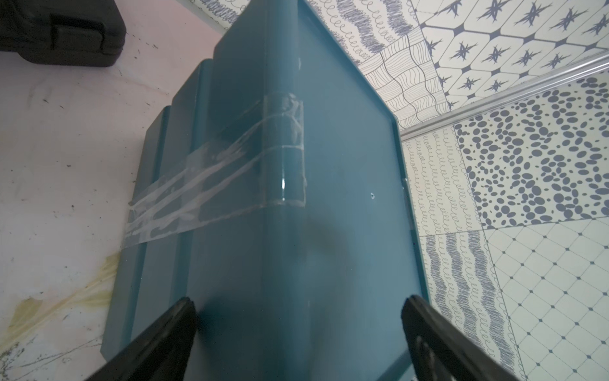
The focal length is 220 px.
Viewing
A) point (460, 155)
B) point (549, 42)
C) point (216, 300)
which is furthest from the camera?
point (460, 155)

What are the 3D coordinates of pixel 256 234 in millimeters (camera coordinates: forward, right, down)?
(82, -18, 15)

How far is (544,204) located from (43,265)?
0.904 meters

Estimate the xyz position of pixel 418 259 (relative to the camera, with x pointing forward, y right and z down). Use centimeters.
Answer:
(20.4, 10.4, 5.9)

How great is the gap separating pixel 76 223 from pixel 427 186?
832mm

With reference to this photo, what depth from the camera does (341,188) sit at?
12.5 centimetres

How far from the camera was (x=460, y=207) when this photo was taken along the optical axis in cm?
67.7

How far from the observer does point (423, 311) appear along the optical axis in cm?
8.5

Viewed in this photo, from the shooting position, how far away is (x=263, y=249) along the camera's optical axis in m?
0.078

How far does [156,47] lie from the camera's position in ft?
0.925

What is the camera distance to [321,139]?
0.117 metres

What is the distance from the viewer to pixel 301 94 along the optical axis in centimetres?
10.3

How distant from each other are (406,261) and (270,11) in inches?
7.42

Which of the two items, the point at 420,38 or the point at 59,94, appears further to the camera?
the point at 420,38

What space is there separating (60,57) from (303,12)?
23.1 centimetres

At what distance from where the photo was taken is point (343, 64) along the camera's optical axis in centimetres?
15.8

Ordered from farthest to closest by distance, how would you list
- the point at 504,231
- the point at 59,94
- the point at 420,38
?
1. the point at 504,231
2. the point at 420,38
3. the point at 59,94

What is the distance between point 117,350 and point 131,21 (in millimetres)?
334

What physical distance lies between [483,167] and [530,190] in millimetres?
116

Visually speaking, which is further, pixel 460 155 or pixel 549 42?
pixel 460 155

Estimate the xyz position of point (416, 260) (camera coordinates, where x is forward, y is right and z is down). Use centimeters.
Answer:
(20.3, 10.2, 6.0)

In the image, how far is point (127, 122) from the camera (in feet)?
0.786

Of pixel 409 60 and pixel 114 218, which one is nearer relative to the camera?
pixel 114 218
